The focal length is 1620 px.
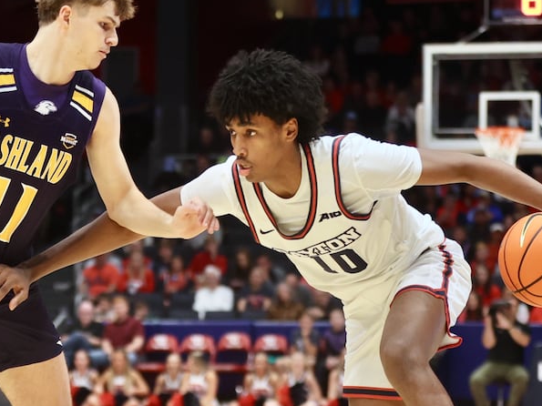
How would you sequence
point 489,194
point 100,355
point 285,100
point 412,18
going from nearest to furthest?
point 285,100, point 100,355, point 489,194, point 412,18

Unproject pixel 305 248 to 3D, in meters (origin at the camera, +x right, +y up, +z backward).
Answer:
(0.11, -0.14, -5.15)

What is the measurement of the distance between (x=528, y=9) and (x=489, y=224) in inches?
145

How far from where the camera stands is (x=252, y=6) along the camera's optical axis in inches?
1147

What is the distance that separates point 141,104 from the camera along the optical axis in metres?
25.0

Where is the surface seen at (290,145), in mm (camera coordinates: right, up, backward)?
(59, 177, -4989)

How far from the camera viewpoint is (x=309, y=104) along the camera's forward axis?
4.97m

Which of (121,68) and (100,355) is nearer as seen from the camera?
(100,355)

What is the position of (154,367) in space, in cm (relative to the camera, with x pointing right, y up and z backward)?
(-128, -180, -1775)

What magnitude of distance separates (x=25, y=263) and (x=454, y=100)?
1328 cm

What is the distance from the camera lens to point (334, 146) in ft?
16.4

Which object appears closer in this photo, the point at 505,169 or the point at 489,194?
the point at 505,169

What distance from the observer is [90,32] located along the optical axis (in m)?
5.04

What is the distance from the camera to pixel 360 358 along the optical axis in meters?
5.22

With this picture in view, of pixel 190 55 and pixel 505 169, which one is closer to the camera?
pixel 505 169

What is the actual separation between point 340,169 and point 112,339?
43.3 feet

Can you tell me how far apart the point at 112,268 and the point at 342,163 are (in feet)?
49.7

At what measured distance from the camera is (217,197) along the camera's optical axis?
5.14 m

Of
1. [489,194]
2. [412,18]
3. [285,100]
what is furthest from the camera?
[412,18]

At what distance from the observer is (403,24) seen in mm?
27533

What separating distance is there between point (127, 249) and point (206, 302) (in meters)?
2.74

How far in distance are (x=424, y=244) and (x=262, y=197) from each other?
2.06 feet

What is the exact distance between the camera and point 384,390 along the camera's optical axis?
516 centimetres
